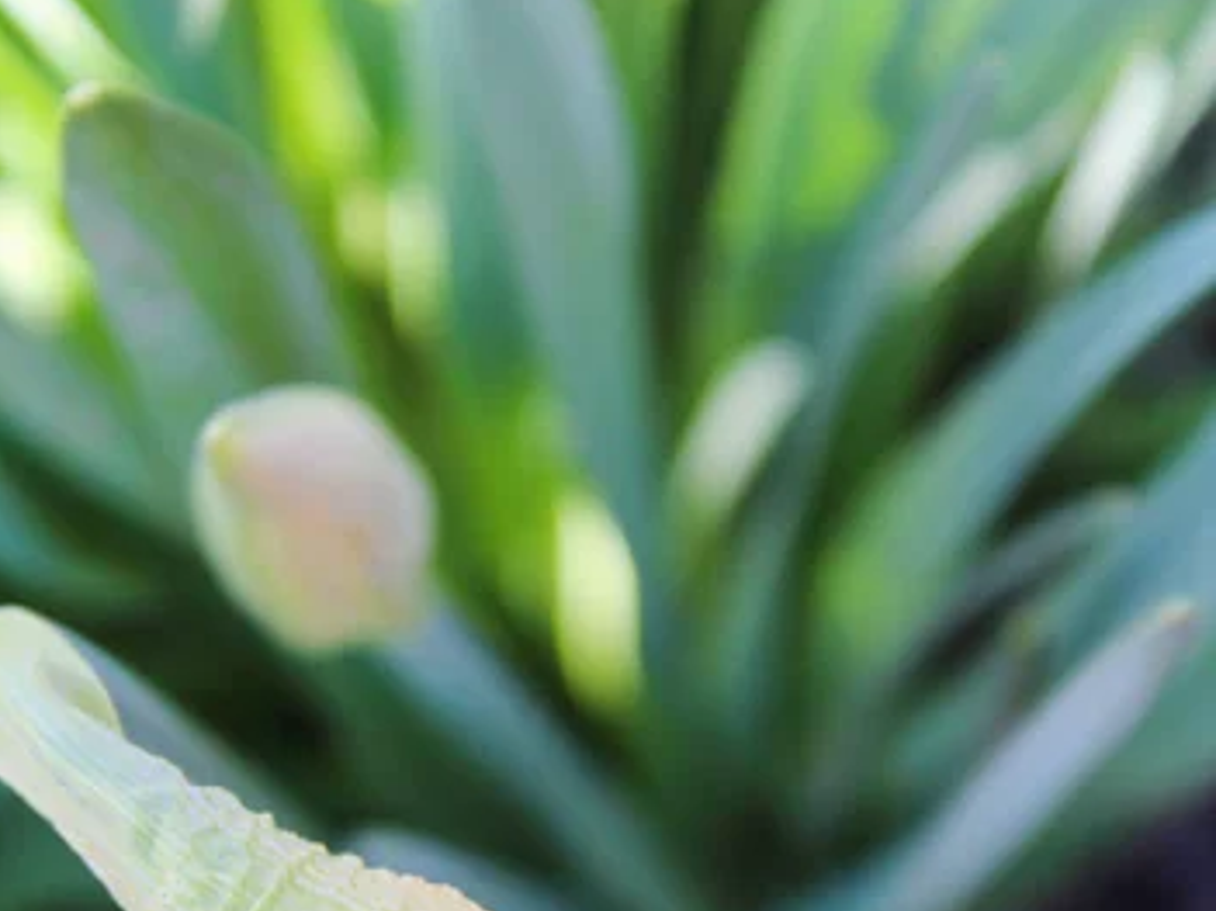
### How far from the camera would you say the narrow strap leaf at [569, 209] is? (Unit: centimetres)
33.3 cm

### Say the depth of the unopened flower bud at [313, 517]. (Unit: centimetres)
30.4 cm

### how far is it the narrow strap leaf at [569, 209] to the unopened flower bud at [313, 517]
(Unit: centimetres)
5.2 cm

